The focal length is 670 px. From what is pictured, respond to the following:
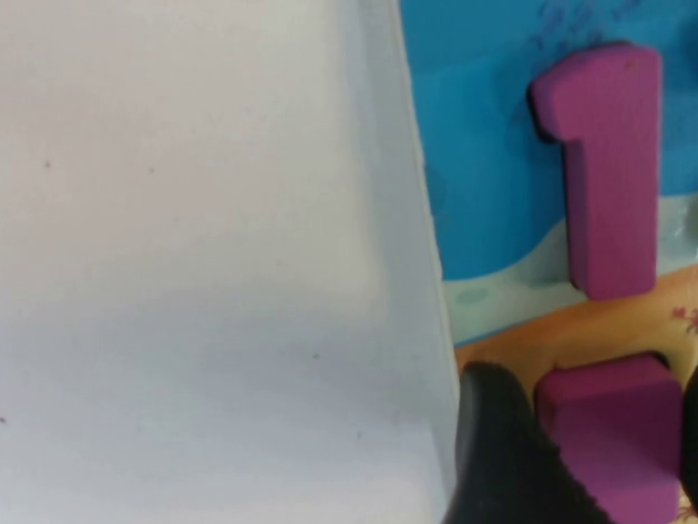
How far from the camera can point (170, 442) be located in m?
0.128

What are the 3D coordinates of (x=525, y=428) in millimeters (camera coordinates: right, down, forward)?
(23, 21, 87)

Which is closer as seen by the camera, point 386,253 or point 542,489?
point 542,489

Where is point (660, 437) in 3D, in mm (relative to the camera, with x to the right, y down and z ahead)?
(51, 29, 111)

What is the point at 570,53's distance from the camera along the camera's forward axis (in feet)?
0.318

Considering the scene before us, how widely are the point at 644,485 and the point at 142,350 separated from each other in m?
0.090

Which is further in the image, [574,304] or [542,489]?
[574,304]

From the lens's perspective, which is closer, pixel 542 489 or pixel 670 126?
pixel 542 489

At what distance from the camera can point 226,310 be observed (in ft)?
0.393

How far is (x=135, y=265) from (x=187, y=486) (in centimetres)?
4.7

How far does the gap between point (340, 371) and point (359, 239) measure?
0.026 m

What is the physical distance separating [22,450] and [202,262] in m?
0.052

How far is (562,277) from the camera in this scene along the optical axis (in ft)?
0.361

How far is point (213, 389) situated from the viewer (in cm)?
12.5

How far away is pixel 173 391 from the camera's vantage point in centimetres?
12.5

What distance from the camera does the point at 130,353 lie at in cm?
12.2

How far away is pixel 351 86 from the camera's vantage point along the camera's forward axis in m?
0.107
